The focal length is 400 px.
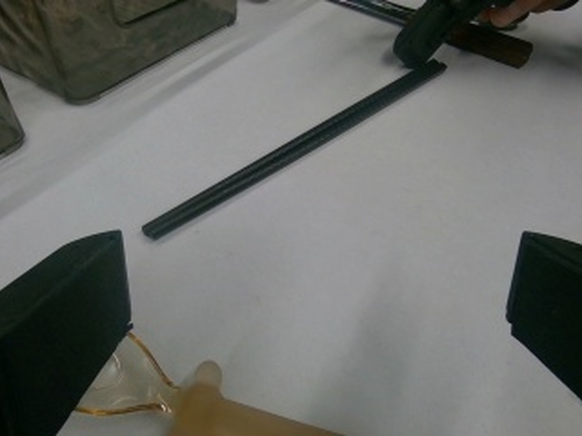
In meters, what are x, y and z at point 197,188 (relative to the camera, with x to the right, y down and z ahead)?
(-0.044, -0.014, 0.185)

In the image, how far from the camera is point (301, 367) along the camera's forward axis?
13.7cm

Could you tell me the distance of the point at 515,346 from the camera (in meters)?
0.153

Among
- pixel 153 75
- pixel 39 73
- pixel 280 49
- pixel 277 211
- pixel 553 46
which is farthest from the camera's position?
pixel 553 46

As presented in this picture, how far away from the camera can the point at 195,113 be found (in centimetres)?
22.1

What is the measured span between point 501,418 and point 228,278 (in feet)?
0.354

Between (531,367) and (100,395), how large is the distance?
15.1 centimetres

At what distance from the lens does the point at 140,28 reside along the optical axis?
0.220 m

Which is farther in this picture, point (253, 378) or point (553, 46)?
point (553, 46)

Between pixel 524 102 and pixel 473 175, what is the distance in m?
0.102

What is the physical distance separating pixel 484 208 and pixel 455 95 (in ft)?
0.343

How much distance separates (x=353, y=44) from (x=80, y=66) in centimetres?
19.2

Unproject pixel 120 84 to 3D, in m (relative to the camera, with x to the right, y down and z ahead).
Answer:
(-0.100, -0.079, 0.228)

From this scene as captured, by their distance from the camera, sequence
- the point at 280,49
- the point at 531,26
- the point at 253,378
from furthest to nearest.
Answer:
the point at 531,26 → the point at 280,49 → the point at 253,378

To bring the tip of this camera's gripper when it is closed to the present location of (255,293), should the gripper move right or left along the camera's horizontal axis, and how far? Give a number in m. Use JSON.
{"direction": "left", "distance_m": 0.021}

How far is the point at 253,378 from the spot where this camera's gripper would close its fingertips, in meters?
0.054

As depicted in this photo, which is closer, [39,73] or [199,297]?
[199,297]

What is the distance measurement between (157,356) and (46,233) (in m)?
0.073

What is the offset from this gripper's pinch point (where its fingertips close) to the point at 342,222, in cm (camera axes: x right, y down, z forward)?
(1.7, -0.5, 6.9)

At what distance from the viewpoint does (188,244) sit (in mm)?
164

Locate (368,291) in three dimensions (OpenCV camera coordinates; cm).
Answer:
(3.1, 3.0, 16.1)

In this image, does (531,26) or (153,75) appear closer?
(153,75)

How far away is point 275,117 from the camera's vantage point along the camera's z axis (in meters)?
0.228

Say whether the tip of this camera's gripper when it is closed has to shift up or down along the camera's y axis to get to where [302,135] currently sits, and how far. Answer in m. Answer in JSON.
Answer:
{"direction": "up", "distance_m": 0.053}

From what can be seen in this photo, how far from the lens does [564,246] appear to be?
76 millimetres

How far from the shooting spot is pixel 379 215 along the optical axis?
0.619 ft

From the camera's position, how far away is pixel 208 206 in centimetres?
17.7
